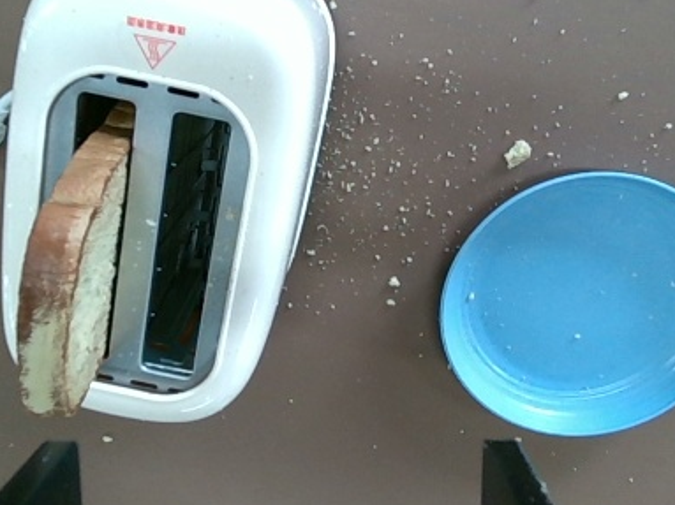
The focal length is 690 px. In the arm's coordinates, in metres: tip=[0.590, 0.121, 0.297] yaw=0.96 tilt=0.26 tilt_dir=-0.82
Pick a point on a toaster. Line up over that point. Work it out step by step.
Toaster: at (272, 102)
Going straight down, the gripper lands at: (336, 137)
Offset right in the image ~ -0.019 m
Offset up in the image ~ 0.056 m
Image right, in the arm's axes = (cos(yaw), sin(yaw)) = (cos(0.96), sin(0.96)) = (0.574, 0.819)
Image up, in the arm's axes = (-sin(yaw), cos(yaw)) = (-0.819, 0.574)
Move = offset right * image right + offset up * image up = -0.019 * (0.574, 0.819) + 0.056 * (-0.819, 0.574) = (-0.057, 0.017) m
Target = tip + move = (0.590, 0.121) + (-0.057, 0.017) = (0.533, 0.138) m
Length of the move = sqrt((-0.057)**2 + 0.017**2) = 0.059 m
Lined up before the move (within 0.02 m)? 0.059 >= 0.02, so no
